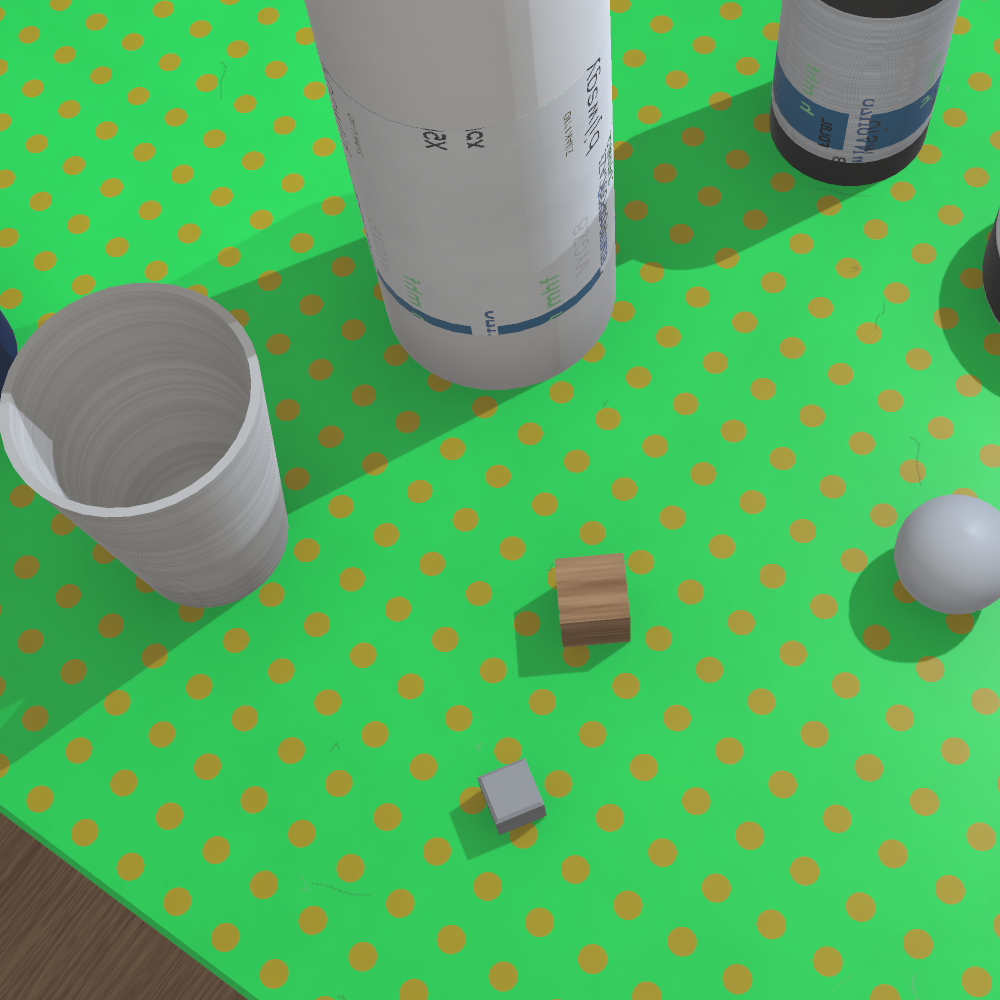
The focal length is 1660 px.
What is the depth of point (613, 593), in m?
0.552
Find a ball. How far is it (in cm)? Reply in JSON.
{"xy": [951, 554], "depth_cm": 53.3}
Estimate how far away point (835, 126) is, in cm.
60.8
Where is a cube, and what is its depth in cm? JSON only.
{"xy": [593, 600], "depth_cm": 55.1}
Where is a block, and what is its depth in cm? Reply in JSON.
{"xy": [512, 796], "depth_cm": 53.2}
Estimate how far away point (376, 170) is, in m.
0.508
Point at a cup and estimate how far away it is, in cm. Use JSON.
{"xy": [148, 434], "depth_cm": 57.8}
